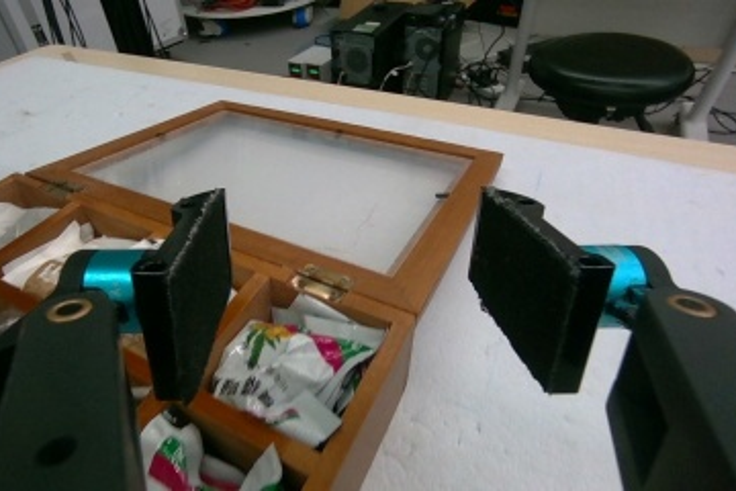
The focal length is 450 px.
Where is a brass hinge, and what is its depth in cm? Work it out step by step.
Pixel: (328, 285)
Endpoints: (295, 274), (348, 292)
Apparent span = sqrt((348 - 295)**2 + (292 - 274)**2) = 56 px
Real span ~ 2.4 cm
Distance = focal length * real span / apparent span = 450 * 2.4 / 56 = 19.3 cm
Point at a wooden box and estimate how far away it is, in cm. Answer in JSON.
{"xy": [350, 197], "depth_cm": 30.9}
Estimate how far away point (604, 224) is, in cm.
27.6
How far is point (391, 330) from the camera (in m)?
0.166
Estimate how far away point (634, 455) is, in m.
0.070
